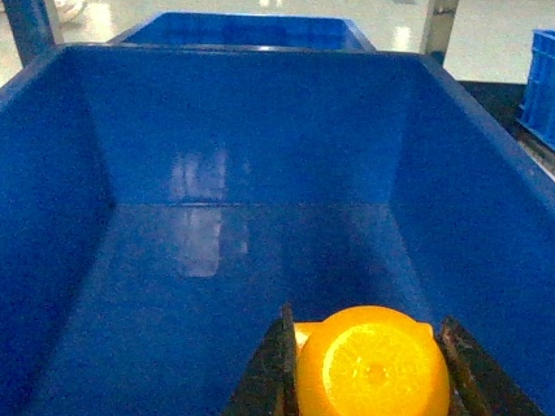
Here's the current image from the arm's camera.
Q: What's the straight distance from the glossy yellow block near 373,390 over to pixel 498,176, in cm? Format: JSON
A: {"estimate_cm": 28.5}
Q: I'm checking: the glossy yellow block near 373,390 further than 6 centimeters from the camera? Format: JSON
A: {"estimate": true}
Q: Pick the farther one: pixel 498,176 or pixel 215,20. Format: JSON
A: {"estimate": "pixel 215,20"}
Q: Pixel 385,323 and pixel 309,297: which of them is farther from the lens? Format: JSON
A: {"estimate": "pixel 309,297"}
